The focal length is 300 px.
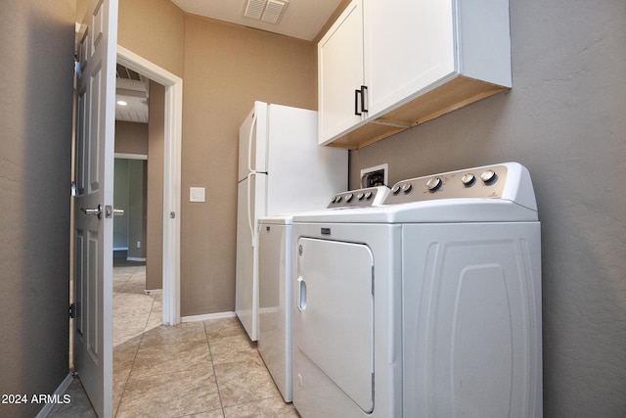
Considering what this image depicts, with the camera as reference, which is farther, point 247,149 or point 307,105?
point 307,105

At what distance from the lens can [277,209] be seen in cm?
212

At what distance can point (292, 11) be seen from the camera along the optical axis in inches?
102

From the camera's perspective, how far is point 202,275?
8.80ft

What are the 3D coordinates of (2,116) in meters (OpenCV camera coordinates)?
(-1.15, -0.34, 1.10)

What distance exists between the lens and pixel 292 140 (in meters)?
2.17

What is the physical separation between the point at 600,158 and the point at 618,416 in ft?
2.42

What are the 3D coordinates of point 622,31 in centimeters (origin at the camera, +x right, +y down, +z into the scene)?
(88, -50, 85)

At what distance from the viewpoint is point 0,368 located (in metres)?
1.06

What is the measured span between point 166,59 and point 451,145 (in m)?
2.29

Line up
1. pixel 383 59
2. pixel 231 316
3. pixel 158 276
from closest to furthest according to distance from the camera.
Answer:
pixel 383 59
pixel 231 316
pixel 158 276

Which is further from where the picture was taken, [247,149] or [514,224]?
[247,149]

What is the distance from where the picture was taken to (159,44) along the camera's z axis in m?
2.35

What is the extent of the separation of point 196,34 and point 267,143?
145 cm

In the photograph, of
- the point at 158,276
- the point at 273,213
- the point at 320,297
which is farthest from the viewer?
the point at 158,276

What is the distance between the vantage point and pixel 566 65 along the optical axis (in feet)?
3.21

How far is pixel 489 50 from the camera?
111 cm

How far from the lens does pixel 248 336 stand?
2.27 m

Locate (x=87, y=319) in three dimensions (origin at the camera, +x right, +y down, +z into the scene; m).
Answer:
(-1.13, 0.56, 1.50)

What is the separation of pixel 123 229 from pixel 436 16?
7.90 m

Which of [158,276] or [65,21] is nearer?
[65,21]

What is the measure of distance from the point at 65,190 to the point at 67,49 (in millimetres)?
760

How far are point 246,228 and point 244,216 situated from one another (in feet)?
0.49
